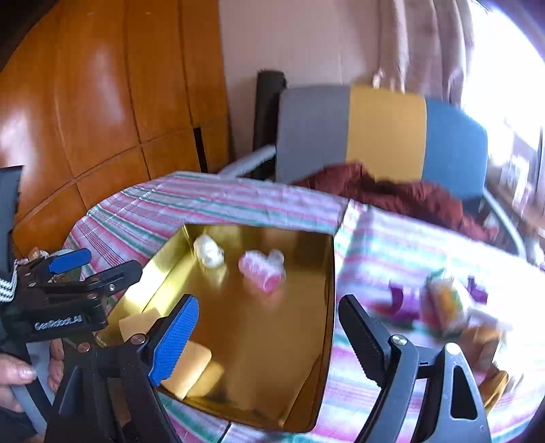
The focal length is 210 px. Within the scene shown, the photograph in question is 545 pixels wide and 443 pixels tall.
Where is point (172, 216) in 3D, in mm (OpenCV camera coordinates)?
(-254, -59, 520)

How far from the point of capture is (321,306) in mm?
273

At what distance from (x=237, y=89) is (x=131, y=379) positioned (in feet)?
5.23

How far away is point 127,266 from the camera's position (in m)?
0.13

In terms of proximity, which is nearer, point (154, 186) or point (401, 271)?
point (401, 271)

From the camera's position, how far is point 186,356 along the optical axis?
0.600 feet

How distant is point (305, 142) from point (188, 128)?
686 millimetres

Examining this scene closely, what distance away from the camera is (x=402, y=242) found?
1.186ft

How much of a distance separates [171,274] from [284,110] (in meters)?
0.98

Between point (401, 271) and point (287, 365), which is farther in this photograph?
point (401, 271)

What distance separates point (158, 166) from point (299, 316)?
1.06 meters

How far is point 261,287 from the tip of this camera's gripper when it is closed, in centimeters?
16.4

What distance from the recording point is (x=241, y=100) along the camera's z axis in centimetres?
123.7

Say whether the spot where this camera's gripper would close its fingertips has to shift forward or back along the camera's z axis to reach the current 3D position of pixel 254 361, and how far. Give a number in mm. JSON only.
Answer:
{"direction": "forward", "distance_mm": 90}

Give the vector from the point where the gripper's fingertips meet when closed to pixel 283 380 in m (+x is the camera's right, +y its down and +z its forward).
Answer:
(0.017, 0.124, 0.068)

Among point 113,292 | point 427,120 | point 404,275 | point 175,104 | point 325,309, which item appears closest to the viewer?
point 113,292

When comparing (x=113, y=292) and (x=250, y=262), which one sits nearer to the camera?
(x=113, y=292)

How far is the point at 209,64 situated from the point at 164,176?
900 mm

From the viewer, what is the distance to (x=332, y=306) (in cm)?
21.5

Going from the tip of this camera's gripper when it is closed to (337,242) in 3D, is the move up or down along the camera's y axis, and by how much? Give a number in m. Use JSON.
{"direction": "up", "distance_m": 0.028}

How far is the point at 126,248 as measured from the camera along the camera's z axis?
0.42m

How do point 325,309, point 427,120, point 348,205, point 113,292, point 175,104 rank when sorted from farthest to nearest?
point 175,104 → point 427,120 → point 348,205 → point 325,309 → point 113,292

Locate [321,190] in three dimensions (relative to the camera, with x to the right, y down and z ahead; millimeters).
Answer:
(161, -143, 602)

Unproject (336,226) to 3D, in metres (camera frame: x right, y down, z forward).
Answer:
(0.142, -0.025, 0.418)

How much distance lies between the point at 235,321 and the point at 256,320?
0.03 meters

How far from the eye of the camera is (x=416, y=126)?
65.8 cm

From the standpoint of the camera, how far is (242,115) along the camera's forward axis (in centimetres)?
130.8
